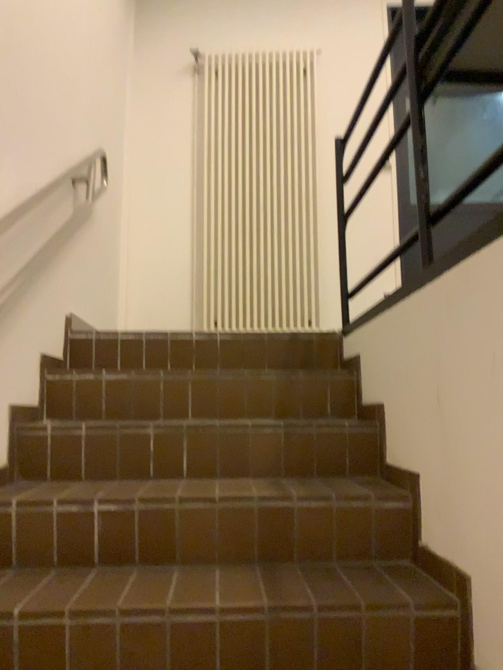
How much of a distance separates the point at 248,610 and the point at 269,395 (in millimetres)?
957

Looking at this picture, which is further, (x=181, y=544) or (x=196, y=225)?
(x=196, y=225)

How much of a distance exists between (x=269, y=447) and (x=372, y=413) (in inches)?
14.3

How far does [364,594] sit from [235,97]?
3.31 m

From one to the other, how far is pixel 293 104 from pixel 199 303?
1469mm

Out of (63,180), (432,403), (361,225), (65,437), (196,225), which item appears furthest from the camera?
(196,225)

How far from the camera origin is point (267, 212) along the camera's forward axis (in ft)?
11.8

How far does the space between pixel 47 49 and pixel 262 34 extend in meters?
2.13

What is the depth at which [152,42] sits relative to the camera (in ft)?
12.6

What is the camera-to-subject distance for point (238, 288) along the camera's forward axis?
3535mm

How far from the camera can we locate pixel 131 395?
2043 mm

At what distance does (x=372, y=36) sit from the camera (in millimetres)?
3740

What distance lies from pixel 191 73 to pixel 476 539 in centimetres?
354

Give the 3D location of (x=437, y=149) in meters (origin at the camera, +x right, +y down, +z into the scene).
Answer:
(1.28, -1.23, 3.80)

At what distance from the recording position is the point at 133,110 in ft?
12.5

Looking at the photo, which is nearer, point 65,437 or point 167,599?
point 167,599

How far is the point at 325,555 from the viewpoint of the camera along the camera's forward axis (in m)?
1.46

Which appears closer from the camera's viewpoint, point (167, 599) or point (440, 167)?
point (167, 599)

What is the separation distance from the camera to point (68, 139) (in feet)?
7.74

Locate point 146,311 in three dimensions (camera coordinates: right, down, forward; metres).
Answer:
(-0.67, -0.10, 3.56)

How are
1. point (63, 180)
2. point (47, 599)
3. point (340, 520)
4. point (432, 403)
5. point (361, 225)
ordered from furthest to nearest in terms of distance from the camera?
point (361, 225) > point (63, 180) > point (340, 520) > point (432, 403) > point (47, 599)

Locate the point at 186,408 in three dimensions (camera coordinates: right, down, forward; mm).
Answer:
(-236, 295, 2029)

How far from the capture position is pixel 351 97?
145 inches
